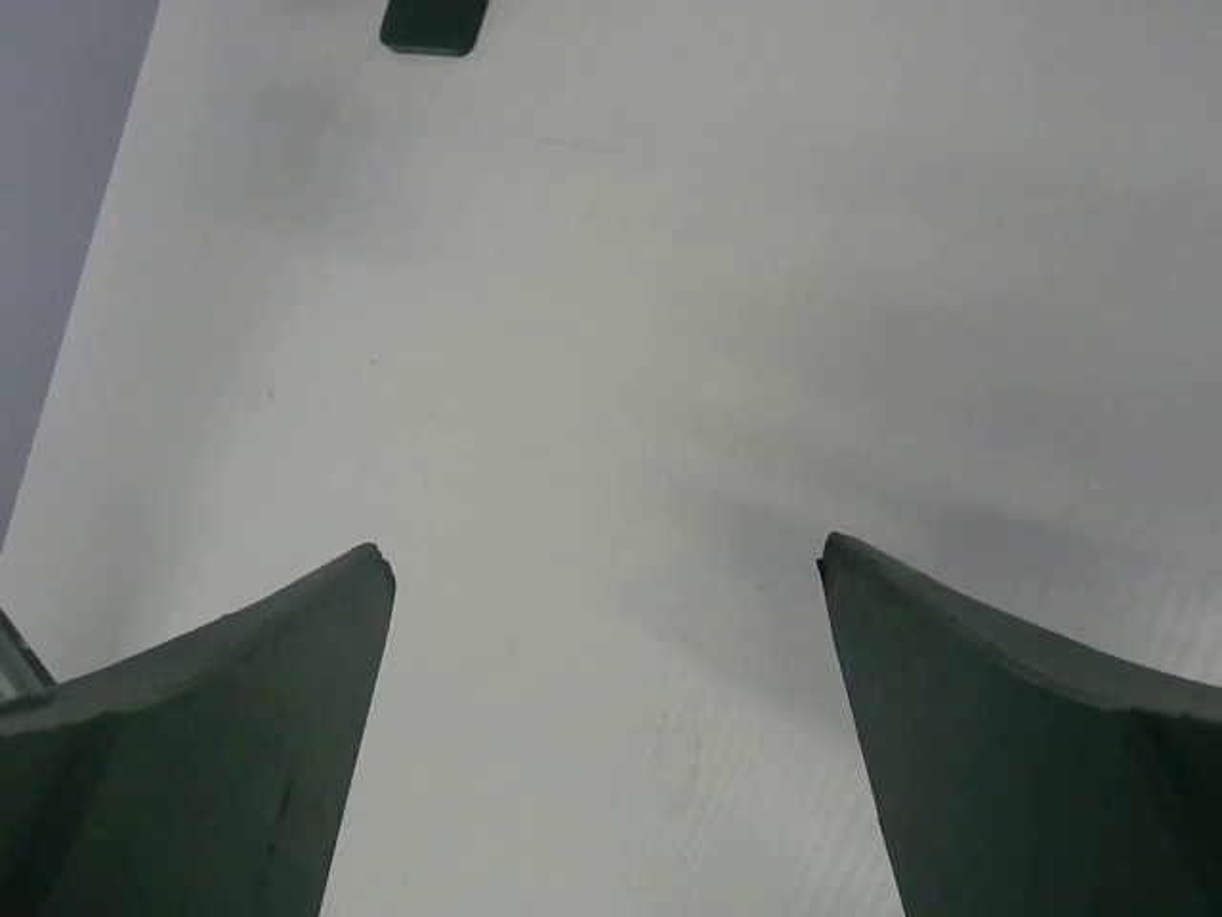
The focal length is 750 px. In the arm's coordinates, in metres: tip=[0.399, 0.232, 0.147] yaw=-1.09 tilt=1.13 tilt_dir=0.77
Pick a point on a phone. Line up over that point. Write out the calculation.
Phone: at (451, 37)
Spot straight below the gripper: (809, 571)
Gap right in the image ≈ -0.169 m
Gap up in the image ≈ 0.275 m
Image right, in the arm's axes = (cos(yaw), sin(yaw)) = (cos(-1.09), sin(-1.09)) = (0.462, -0.887)
Image up, in the arm's axes = (-sin(yaw), cos(yaw)) = (0.887, 0.462)
Move = gap right × image right + gap up × image up = -0.169 × (0.462, -0.887) + 0.275 × (0.887, 0.462) = (0.166, 0.277) m
Goal = tip + move = (0.399, 0.232) + (0.166, 0.277) = (0.565, 0.509) m
Distance to move = √(0.166² + 0.277²) = 0.323 m
Lined up already (within 0.02 m)? 0.323 ≥ 0.02, so no
